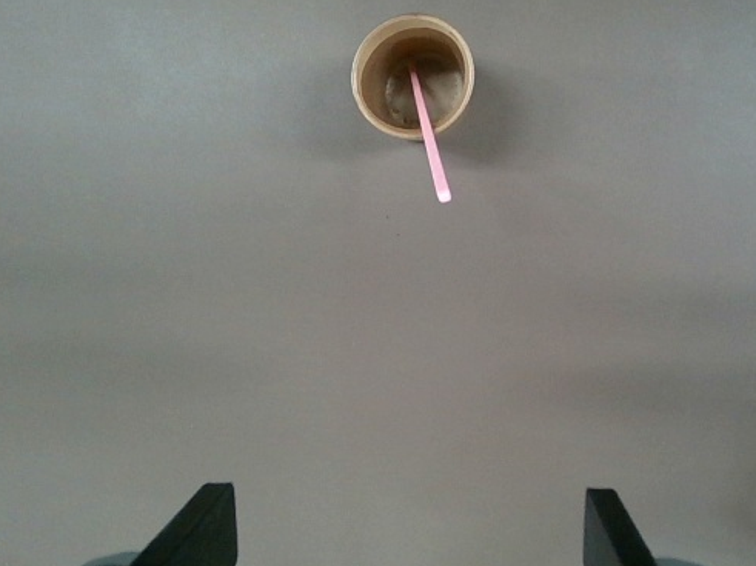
In the wrist image, what vertical offset does the pink chopstick located at (x=442, y=189) have from the end effector's pointing axis? Give it in cm.
Up 9.2 centimeters.
How far away along the pointing direction is the tan-brown cup located at (x=422, y=42) from the gripper fingertips? Give it in cm.
30.4 centimeters.
vertical offset of the tan-brown cup located at (x=422, y=42) from the tool axis in the tool frame? Give it in cm.
Up 20.6 centimeters.
depth of the pink chopstick located at (x=442, y=189)
Give it in cm.
33.7 centimeters.
